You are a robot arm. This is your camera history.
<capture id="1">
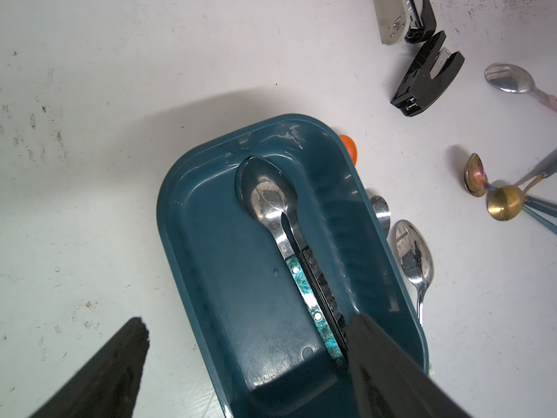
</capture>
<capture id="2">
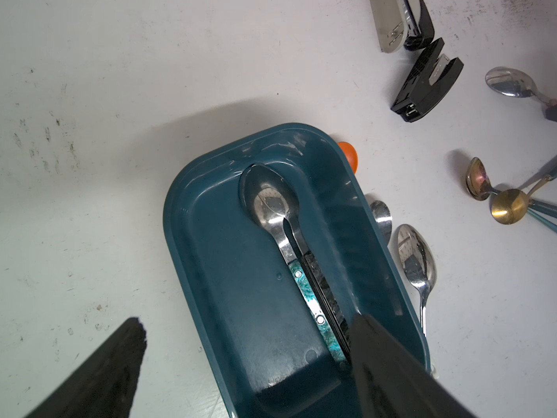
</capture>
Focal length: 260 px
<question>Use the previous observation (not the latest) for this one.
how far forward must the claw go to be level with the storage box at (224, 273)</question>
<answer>12.4 cm</answer>
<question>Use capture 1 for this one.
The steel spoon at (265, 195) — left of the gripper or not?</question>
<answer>no</answer>
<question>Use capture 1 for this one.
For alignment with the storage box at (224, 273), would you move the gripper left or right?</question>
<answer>left</answer>
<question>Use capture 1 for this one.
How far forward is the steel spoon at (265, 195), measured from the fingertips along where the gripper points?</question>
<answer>15.7 cm</answer>
